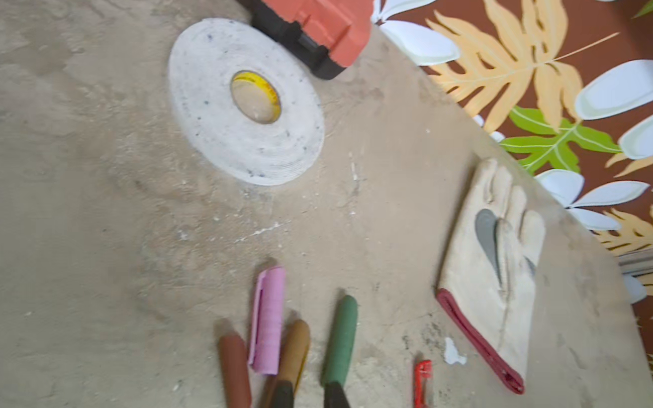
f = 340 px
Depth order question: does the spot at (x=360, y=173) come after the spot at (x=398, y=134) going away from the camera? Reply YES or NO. NO.
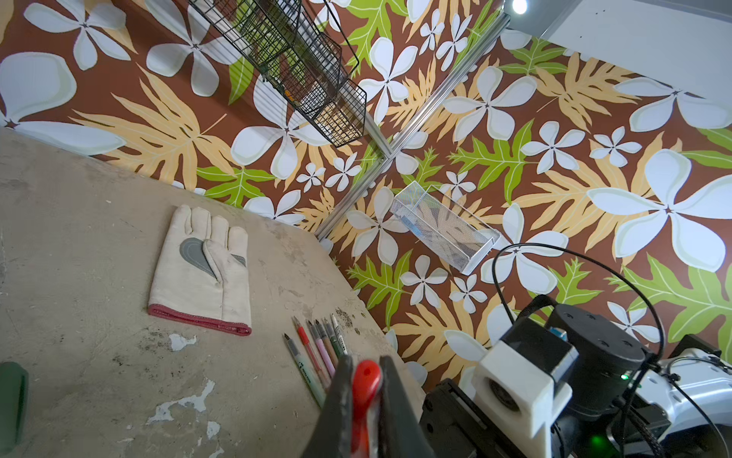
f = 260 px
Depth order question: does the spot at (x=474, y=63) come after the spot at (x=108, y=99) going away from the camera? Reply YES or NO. YES.
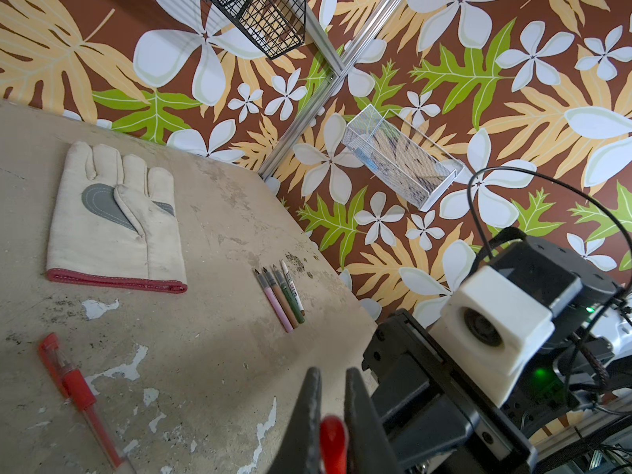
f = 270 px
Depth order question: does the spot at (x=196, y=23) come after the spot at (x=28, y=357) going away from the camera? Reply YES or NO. YES.
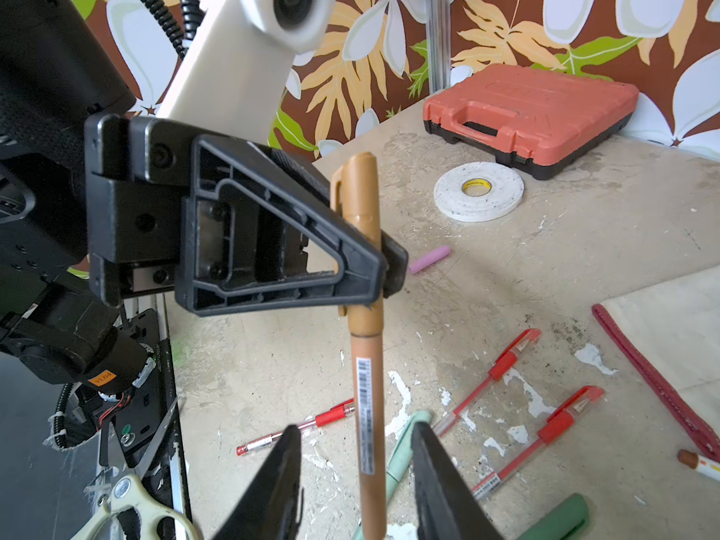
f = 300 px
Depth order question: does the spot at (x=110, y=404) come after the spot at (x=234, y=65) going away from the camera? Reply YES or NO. YES.
